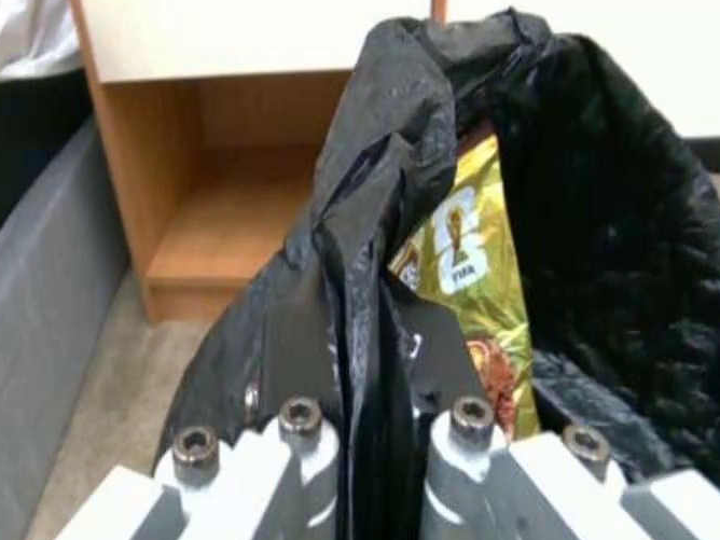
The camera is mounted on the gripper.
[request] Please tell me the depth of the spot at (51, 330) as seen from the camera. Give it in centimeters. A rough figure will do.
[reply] Close to 57 centimeters.
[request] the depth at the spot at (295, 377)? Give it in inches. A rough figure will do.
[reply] It's roughly 4 inches from the lens.
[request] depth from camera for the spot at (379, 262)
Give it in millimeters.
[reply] Estimated at 124 millimeters.
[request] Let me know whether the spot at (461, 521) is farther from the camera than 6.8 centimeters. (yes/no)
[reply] Yes
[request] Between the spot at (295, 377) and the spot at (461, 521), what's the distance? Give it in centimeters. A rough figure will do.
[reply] Somewhere around 4 centimeters.
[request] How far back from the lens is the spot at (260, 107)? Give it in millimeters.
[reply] It's 902 millimeters away.
